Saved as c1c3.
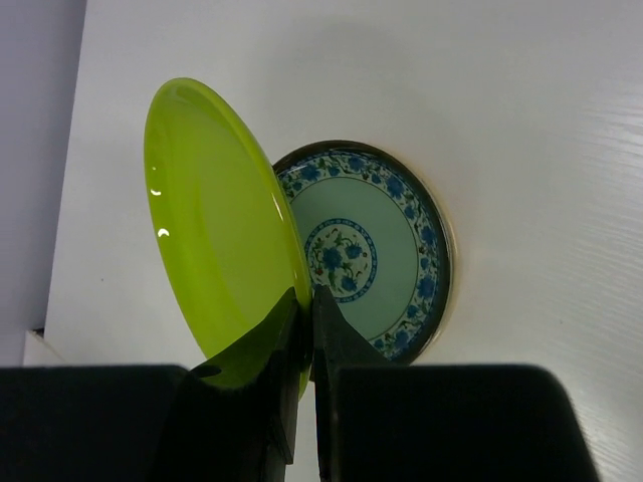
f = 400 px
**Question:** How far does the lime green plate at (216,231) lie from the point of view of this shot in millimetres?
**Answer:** 205

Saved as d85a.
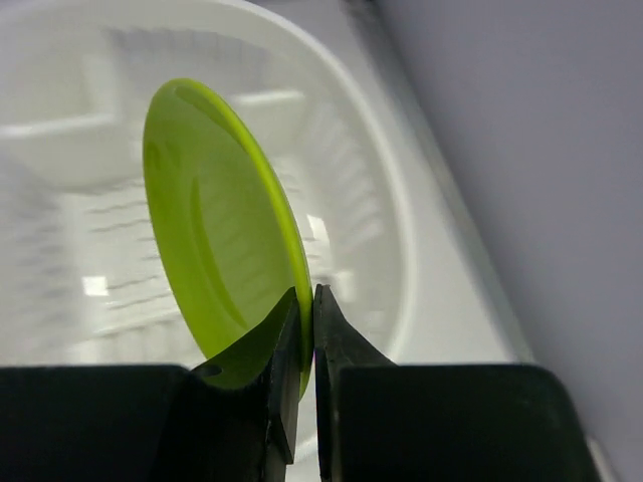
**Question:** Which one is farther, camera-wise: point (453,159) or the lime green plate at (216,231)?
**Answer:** point (453,159)

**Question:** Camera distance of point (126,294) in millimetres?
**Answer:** 415

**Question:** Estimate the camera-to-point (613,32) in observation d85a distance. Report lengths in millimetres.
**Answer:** 330

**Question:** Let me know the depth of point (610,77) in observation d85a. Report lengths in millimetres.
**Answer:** 342

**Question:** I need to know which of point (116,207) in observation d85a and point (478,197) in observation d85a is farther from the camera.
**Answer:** point (478,197) in observation d85a

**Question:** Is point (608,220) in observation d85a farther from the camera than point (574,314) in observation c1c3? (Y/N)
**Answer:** Y

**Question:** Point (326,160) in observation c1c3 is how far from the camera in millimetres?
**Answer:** 245

